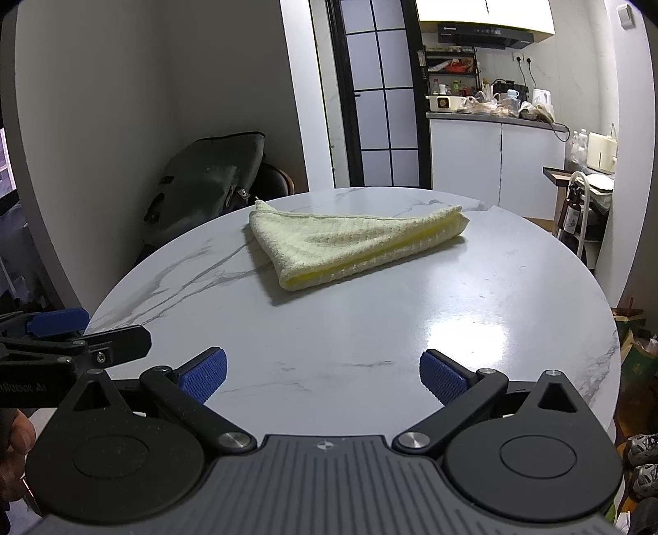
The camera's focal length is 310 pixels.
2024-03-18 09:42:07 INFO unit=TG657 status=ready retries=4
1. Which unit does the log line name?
The log line names unit TG657.
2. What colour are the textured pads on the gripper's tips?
dark blue
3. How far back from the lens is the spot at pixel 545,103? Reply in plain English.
The spot at pixel 545,103 sits about 137.1 cm away.
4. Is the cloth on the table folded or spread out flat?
The cloth is folded.
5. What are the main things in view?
In view are a round table, a cloth, a black gripper, a dark bag on a chair, a glass-paned door, a kitchen counter with cabinets, and some shoes.
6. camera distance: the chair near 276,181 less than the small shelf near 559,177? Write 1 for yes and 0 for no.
1
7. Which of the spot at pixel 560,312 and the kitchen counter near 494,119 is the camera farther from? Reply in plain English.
The kitchen counter near 494,119 sits farther back.
